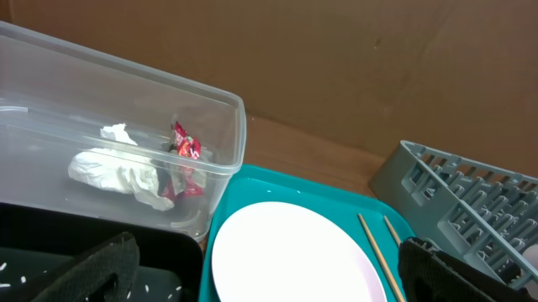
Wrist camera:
- distance from fingertips to the plate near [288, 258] (centimetres): 22.2
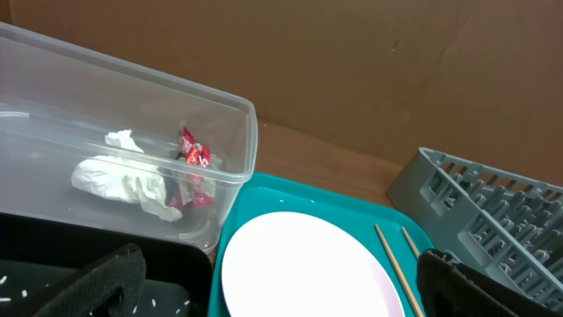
- distance from fingertips to the white tissue (centimetres): 24.2
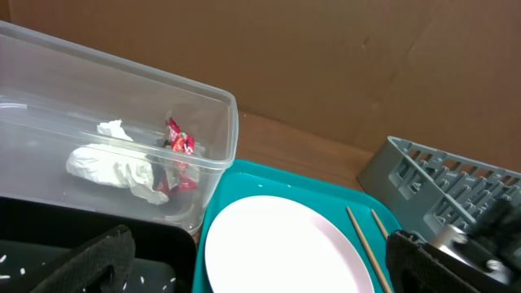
- distance from fingertips to the white tissue near [109, 165] (centimetres): 24.5
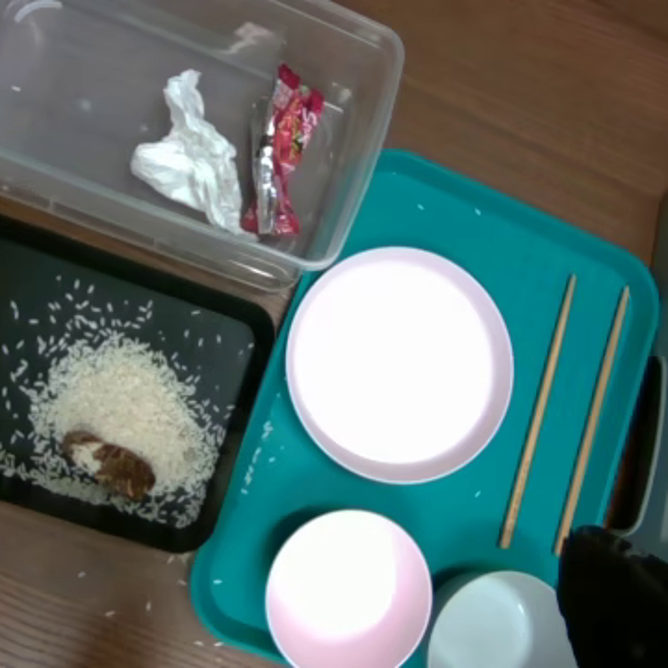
- distance from fingertips to the white tissue (centimetres): 39.3
